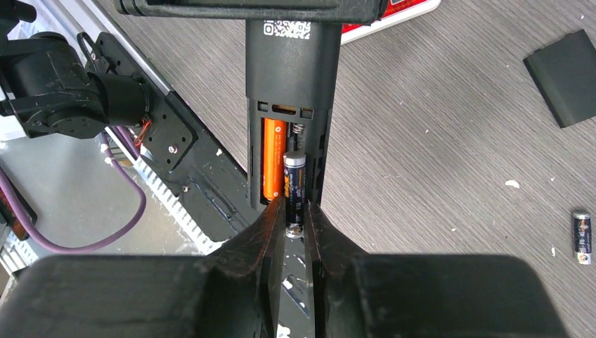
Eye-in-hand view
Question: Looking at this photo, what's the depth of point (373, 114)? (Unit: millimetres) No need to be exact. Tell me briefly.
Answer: Approximately 292 millimeters.

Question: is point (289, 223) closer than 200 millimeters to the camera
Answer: Yes

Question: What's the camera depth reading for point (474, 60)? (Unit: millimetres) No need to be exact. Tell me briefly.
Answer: That's 252 millimeters.

